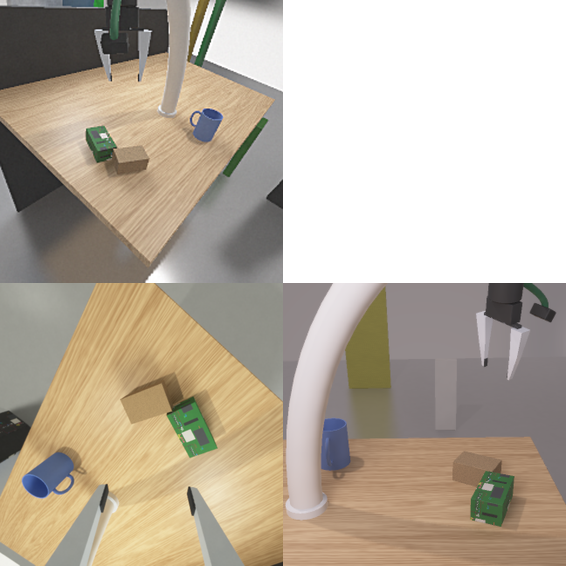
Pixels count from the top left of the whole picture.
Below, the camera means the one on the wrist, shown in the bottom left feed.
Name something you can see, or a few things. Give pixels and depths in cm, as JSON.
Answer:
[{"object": "box", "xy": [147, 402], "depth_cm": 34.7}, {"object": "mug", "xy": [49, 476], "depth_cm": 45.6}]

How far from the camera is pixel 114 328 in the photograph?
0.356 meters

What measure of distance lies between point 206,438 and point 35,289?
1.613m

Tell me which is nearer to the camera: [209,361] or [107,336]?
[209,361]

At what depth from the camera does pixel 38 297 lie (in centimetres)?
120.4

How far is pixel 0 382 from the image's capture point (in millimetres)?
1581

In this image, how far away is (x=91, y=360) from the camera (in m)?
0.396

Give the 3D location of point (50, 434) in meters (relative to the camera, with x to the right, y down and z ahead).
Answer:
(-0.288, 0.031, 0.518)

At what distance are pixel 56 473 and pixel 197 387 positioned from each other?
0.458m

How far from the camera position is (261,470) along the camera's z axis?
0.399 meters

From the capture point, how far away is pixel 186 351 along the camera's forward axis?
1.111 feet

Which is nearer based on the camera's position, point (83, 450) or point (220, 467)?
point (220, 467)

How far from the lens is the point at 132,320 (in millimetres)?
341

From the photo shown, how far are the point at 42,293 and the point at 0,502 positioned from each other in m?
1.393

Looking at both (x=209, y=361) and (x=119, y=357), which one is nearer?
(x=209, y=361)

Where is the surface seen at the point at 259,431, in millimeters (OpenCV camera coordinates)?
(280, 17, 365)

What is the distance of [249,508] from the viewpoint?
1.475 feet

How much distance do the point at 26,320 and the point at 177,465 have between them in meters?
1.619
